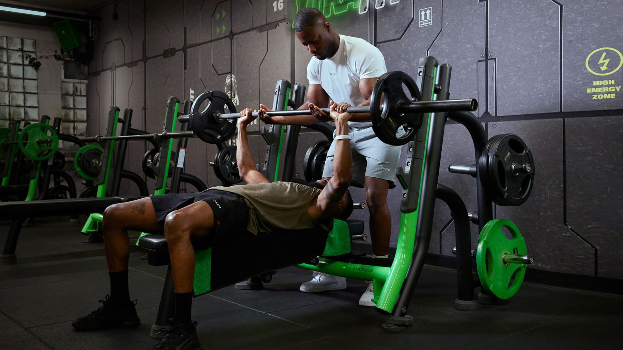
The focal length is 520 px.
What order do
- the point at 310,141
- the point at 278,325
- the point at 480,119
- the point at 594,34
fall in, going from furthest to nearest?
1. the point at 310,141
2. the point at 480,119
3. the point at 594,34
4. the point at 278,325

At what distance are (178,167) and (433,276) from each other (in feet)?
6.65

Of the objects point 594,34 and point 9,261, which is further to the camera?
point 9,261

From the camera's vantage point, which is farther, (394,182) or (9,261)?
(9,261)

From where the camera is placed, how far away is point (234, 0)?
5055mm

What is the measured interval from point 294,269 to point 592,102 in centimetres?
206

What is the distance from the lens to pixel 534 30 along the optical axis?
2969 millimetres

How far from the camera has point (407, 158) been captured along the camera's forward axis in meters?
2.31

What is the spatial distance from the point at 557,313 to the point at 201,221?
5.52ft

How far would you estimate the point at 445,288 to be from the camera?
2.94 meters

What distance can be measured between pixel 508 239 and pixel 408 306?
2.22 feet

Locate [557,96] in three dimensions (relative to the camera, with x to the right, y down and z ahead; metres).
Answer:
(1.37, -0.44, 2.89)

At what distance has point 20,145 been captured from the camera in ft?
17.1

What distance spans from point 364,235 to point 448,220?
946 millimetres

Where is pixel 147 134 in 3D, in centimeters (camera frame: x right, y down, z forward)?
(-132, -32, 418)

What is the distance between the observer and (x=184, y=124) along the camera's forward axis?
411 cm

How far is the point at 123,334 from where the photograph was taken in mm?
2119

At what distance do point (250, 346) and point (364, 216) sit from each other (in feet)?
6.98

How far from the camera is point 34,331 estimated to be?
7.13 ft

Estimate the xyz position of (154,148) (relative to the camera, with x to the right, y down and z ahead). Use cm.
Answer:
(-136, -23, 450)

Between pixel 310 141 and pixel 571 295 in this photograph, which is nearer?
pixel 571 295

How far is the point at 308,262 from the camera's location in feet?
8.64

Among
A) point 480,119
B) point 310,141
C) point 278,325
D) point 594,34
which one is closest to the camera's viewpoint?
point 278,325
